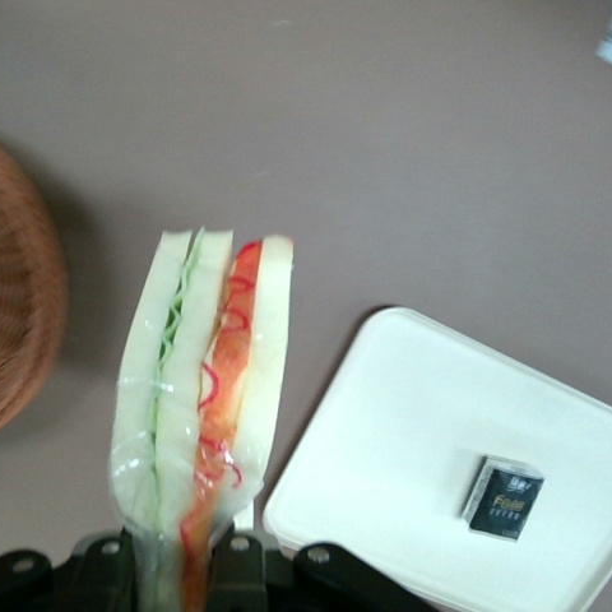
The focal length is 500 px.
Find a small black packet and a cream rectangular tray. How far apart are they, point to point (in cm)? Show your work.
Small black packet: pixel (502, 497), depth: about 48.5 cm
Cream rectangular tray: pixel (413, 434), depth: about 48.5 cm
Difference in the image plane: about 10.9 cm
Depth difference = 48.5 - 48.5 = 0.0 cm
Total distance = sqrt(difference in the image plane^2 + depth difference^2) = sqrt(10.9^2 + 0.0^2) = 10.9 cm
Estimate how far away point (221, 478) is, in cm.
12.0
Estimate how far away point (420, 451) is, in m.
0.49
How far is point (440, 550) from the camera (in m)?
0.52
